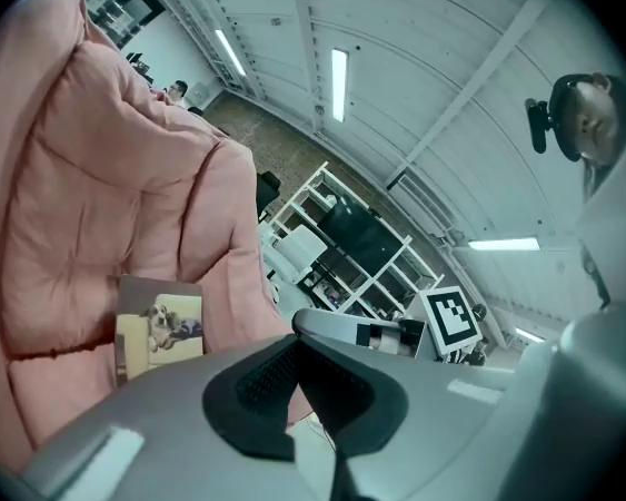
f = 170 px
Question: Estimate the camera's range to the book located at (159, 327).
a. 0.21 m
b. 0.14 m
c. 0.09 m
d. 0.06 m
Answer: a

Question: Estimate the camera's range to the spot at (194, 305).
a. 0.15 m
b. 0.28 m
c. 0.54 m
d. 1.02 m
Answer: b

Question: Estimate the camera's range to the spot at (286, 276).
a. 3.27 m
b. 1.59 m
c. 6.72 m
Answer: b

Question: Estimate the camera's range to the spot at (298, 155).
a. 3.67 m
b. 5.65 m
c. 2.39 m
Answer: a

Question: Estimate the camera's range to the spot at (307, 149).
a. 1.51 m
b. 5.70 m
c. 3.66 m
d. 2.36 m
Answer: c

